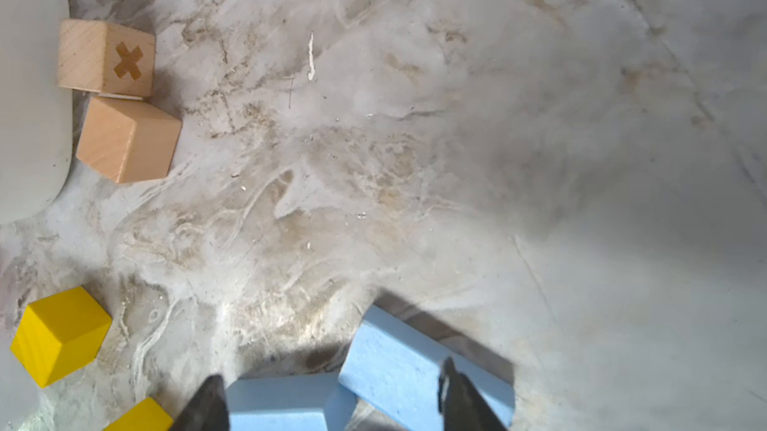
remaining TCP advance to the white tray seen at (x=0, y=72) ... 120 mm.
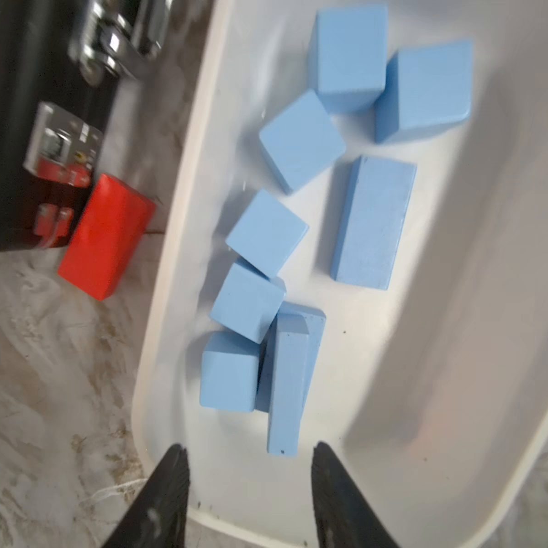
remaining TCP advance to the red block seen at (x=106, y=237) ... 98 mm.
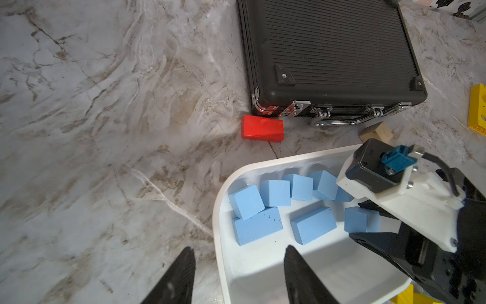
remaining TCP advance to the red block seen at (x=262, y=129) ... 167 mm.
